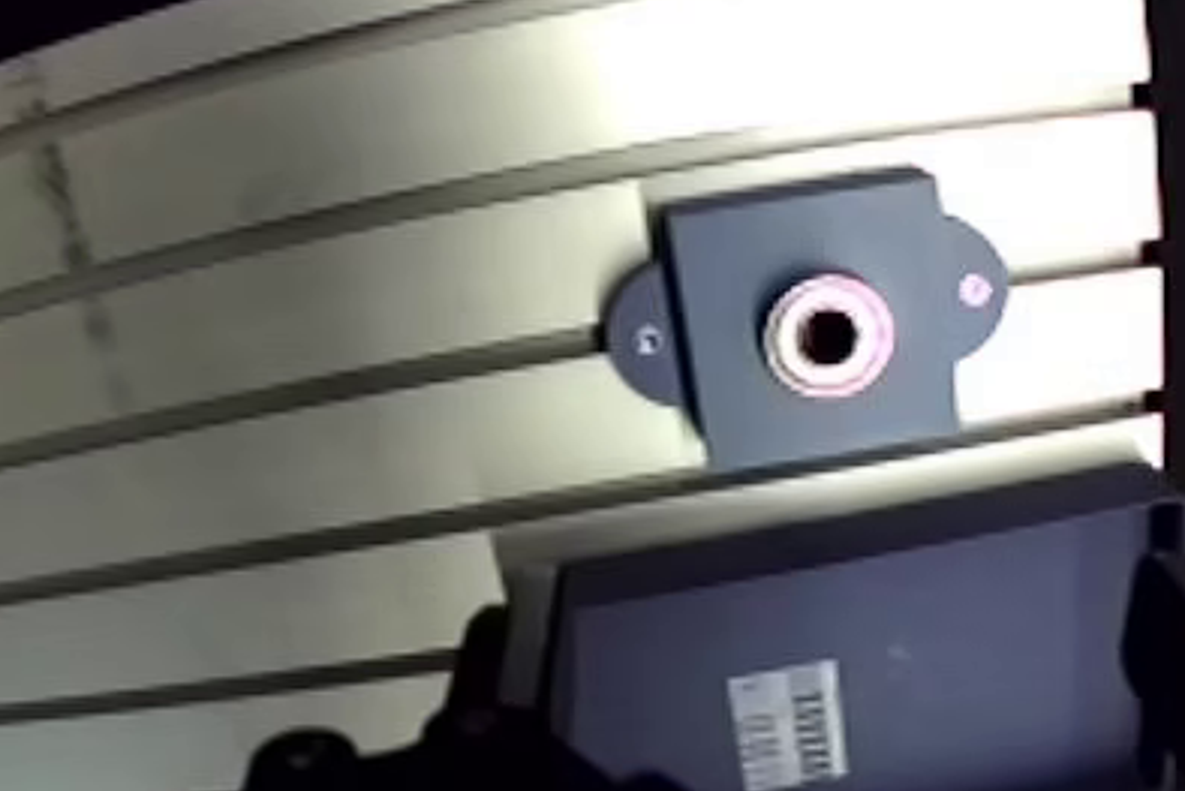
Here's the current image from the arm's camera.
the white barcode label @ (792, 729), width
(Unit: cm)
3.6 centimetres
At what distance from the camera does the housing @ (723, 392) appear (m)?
0.318 metres
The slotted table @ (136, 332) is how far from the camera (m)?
0.330 metres
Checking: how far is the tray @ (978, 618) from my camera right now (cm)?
37.2 centimetres
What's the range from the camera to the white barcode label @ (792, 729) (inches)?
15.2 inches
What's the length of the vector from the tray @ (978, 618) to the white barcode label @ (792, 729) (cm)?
7.4 centimetres
